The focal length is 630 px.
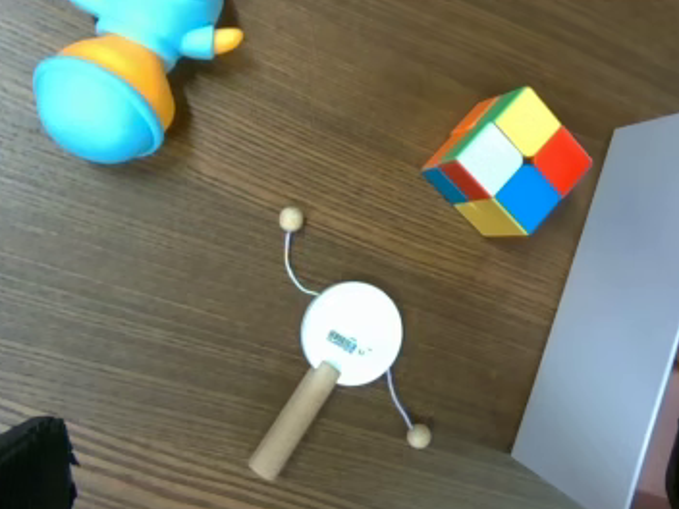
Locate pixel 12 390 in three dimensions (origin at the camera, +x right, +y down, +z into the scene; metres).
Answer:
(-0.143, 0.059, 0.284)

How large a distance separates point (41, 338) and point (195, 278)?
71mm

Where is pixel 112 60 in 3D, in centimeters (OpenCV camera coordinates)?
(-8.8, -7.6, 24.5)

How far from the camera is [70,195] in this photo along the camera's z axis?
28.6 cm

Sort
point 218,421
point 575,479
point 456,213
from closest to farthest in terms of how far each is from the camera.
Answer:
1. point 575,479
2. point 218,421
3. point 456,213

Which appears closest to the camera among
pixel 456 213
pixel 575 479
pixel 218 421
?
pixel 575 479

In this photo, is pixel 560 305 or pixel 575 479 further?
pixel 560 305

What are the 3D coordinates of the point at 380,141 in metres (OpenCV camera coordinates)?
(0.021, -0.057, 0.315)

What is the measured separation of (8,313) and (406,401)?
19.0 centimetres

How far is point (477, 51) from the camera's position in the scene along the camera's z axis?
0.325 meters

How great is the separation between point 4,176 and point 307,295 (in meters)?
0.145

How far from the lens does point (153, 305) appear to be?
29.5 centimetres

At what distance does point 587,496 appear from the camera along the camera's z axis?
10.68 inches

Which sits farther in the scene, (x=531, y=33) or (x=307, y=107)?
(x=531, y=33)

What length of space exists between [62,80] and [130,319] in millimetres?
110

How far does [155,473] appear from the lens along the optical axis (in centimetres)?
29.8

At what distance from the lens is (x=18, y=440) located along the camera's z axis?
0.283 ft

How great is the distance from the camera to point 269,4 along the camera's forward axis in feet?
0.990

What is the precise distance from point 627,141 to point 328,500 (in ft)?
0.796

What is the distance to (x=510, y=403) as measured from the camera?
1.096ft

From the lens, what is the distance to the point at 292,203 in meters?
0.307

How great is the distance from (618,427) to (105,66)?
0.839 feet

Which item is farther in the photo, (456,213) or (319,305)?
(456,213)
